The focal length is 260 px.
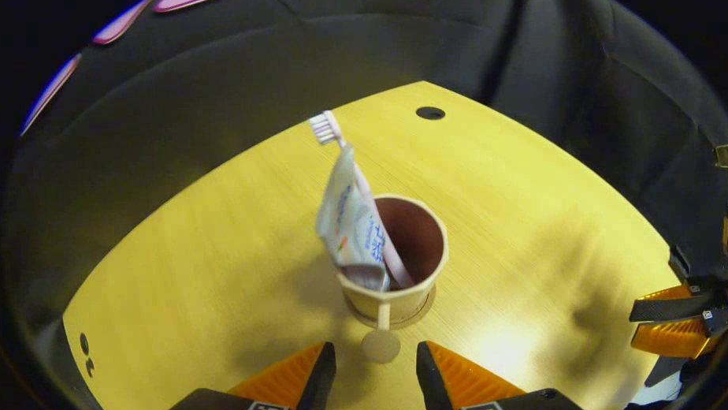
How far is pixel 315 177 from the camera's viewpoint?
0.330 metres

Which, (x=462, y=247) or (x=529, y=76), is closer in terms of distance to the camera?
(x=462, y=247)

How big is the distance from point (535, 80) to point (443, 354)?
28.43 inches

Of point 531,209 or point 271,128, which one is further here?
point 271,128

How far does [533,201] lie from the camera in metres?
0.296

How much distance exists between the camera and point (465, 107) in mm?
464

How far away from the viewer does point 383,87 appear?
455 mm

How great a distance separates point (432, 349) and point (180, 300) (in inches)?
10.95

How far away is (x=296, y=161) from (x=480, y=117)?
36.3 cm

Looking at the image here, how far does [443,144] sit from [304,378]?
0.381m

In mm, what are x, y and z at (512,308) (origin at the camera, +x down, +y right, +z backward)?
(116, 152, -204)

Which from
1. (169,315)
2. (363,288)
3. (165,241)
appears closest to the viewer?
(363,288)

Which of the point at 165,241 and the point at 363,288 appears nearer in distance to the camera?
the point at 363,288

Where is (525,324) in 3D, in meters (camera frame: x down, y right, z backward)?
(0.133, 0.165, -0.190)

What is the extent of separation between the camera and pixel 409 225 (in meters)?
0.172

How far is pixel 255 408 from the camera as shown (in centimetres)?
5.3

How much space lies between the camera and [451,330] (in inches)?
7.73

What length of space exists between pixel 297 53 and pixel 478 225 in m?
0.349

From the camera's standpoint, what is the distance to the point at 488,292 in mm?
219

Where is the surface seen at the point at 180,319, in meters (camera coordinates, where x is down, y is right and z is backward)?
(0.137, -0.214, -0.202)

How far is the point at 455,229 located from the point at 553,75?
584 millimetres

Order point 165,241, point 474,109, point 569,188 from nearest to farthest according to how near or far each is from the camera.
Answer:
point 165,241, point 569,188, point 474,109

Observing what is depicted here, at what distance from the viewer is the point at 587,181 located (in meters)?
0.315
